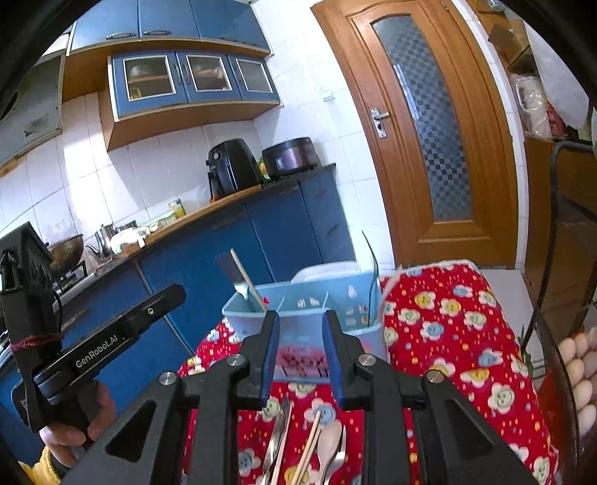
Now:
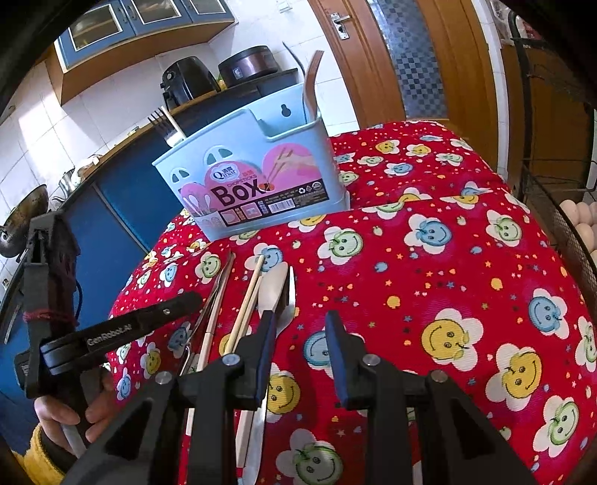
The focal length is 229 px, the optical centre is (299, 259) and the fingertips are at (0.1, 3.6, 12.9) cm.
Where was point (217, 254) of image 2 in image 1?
[277, 398]
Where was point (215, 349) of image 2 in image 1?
[281, 476]
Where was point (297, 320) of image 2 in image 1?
[347, 465]
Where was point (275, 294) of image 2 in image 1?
[332, 447]
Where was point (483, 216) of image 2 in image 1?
[488, 390]
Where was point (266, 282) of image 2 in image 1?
[325, 435]
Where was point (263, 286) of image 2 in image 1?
[321, 438]
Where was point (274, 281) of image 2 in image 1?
[331, 436]
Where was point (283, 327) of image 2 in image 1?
[336, 469]
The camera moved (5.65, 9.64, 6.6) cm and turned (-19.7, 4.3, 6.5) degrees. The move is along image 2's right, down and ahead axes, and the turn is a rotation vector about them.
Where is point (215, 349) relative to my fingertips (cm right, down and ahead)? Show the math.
Same point in image 1: (281, 476)
Lens distortion: too large to triangulate
Depth by eye: about 16.8 cm
Right of the camera: about -6.8 cm
Down from the camera: about 7.3 cm
From the fingertips = (right, down, depth) - fingertips = (-6.8, 7.3, 16.8) - (0.1, 3.6, 12.9) = (-6.9, 3.7, 3.9) cm
Would closing now pinch that exact spot? no
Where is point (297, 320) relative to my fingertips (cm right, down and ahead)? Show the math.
Same point in image 1: (347, 465)
Lens distortion: too large to triangulate
Depth by eye: about 16.2 cm
Right of the camera = (x - centre x) * depth / focal length = (297 - 299) * 16.2 / 229 = -0.1 cm
Down from the camera = (y - centre y) * depth / focal length = (320 - 259) * 16.2 / 229 = 4.3 cm
From the fingertips = (right, down, depth) - fingertips = (-0.1, 4.3, 16.2) - (0.1, 3.6, 12.9) = (-0.2, 0.7, 3.3) cm
Would closing now pinch that exact spot? no
